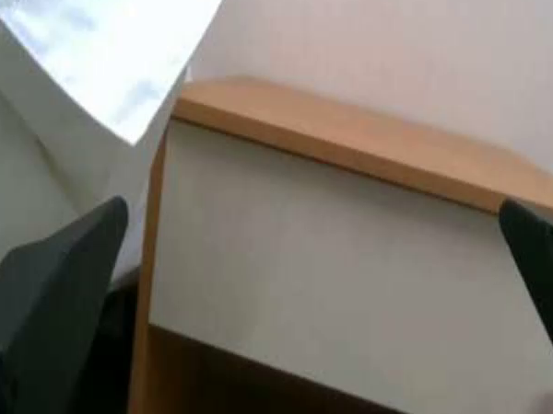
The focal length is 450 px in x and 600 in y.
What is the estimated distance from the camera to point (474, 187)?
13.07 inches

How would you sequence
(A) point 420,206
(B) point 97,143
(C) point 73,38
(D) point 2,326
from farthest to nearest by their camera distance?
(A) point 420,206 → (B) point 97,143 → (C) point 73,38 → (D) point 2,326

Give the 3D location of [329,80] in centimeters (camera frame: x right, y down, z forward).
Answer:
(7.9, -14.1, 66.8)

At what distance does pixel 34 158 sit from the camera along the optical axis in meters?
0.229

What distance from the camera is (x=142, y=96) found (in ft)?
0.418

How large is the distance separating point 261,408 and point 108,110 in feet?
2.046

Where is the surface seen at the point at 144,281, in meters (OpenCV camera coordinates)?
(-0.121, 0.051, 0.410)

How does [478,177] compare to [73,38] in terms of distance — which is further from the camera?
[478,177]

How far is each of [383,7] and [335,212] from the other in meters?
0.367

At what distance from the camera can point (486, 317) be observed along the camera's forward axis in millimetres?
357

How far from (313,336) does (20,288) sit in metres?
0.320

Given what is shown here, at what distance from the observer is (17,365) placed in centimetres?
7.7

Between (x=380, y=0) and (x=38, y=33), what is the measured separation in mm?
586

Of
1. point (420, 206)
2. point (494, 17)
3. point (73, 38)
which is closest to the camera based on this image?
point (73, 38)

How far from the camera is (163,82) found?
5.14 inches

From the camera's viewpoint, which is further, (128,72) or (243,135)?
(243,135)

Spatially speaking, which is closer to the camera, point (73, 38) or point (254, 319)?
point (73, 38)

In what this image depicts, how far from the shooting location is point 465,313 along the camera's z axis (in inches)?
14.14

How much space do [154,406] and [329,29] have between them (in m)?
0.446

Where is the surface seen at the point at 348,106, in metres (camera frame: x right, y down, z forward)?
(0.103, -0.108, 0.643)

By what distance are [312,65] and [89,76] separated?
1.868ft

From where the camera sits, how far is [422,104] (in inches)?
25.69

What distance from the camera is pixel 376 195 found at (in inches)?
13.80
